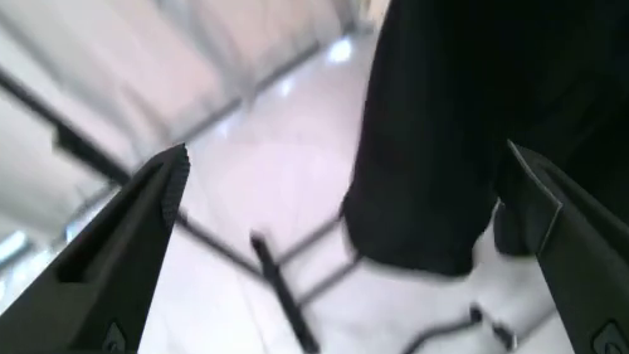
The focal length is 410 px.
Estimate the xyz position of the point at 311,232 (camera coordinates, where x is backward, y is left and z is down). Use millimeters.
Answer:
(-1238, 7, 167)

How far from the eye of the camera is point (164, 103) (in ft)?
5.052

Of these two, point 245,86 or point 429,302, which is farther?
point 245,86

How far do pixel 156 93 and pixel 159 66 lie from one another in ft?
0.373

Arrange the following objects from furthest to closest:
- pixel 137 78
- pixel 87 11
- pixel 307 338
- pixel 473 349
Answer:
pixel 137 78 → pixel 87 11 → pixel 307 338 → pixel 473 349

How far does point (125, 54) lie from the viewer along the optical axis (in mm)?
1355

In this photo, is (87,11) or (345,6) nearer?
(87,11)

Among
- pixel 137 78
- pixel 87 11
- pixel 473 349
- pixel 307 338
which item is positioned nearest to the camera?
pixel 473 349

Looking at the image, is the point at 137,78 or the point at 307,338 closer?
the point at 307,338

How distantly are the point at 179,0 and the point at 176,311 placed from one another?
987 millimetres

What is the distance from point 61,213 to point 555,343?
5.525 feet

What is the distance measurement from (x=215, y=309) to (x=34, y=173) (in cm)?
87.4

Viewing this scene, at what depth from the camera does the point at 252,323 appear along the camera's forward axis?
1155 mm

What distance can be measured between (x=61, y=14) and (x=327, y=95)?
884mm

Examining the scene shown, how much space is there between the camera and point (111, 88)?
139.9cm

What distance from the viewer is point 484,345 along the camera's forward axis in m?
0.920

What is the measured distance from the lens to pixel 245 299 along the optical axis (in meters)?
1.204

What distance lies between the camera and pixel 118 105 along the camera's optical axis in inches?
56.54

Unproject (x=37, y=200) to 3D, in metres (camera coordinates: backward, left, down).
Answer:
(-1.528, 1.046, 0.091)

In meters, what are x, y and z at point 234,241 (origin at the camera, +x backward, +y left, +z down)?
(-1.326, 0.255, 0.207)

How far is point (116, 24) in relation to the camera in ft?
4.195

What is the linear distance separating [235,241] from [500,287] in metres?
0.777

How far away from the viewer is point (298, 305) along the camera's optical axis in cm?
112.6
